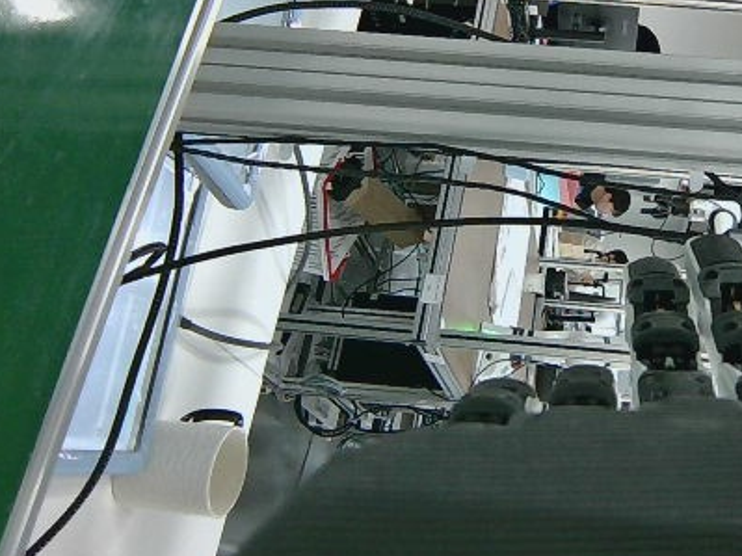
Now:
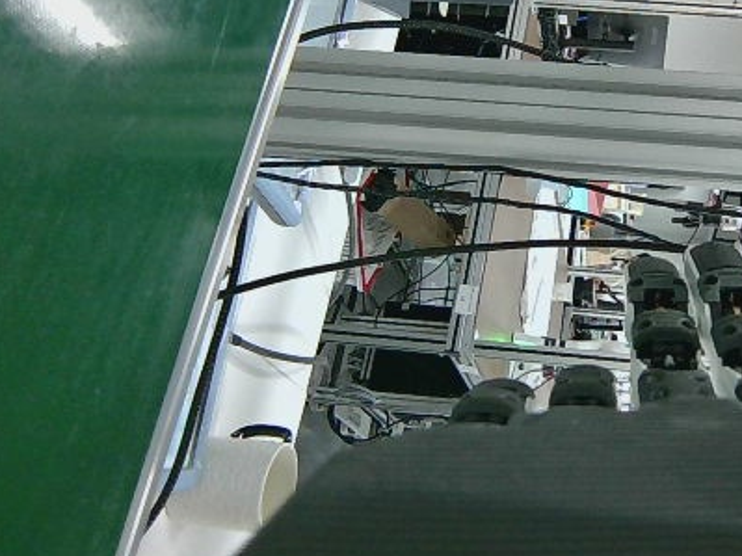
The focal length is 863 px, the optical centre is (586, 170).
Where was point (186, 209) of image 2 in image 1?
[88, 174]
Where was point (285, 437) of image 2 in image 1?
[236, 421]
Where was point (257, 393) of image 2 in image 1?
[209, 377]
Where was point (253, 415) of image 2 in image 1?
[205, 400]
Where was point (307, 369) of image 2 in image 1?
[263, 354]
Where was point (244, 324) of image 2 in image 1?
[195, 308]
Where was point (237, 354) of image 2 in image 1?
[187, 338]
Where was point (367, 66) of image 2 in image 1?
[300, 43]
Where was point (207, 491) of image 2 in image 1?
[154, 474]
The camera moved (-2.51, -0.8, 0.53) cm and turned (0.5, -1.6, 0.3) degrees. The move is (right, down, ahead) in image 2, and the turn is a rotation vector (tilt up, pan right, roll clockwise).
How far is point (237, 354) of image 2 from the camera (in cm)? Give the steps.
Match in image 1: (187, 338)
Lens distortion: small
With the camera's turn undone = (187, 338) rotated by (-0.5, 1.6, -0.3) degrees = (216, 346)
Disparity in x = 216 - 237 = -21 px
Pixels from centre = 216 - 586 = -370 px
Depth = (focal length * move right - pixels from centre * move ahead) / disparity = (863 * (-2.51) - (-370) * 0.53) / (-21) = (-2166.13 - (-196.1)) / (-21) = -1970.03 / (-21) = 93.8 cm
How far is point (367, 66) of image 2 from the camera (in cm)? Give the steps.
Match in image 1: (300, 43)
Lens distortion: small
With the camera's turn undone = (300, 43) rotated by (-0.5, 1.6, -0.3) degrees = (326, 53)
Disparity in x = 326 - 367 = -41 px
Pixels from centre = 326 - 586 = -260 px
Depth = (focal length * move right - pixels from centre * move ahead) / disparity = (863 * (-2.51) - (-260) * 0.53) / (-41) = (-2166.13 - (-137.8)) / (-41) = -2028.33 / (-41) = 49.5 cm
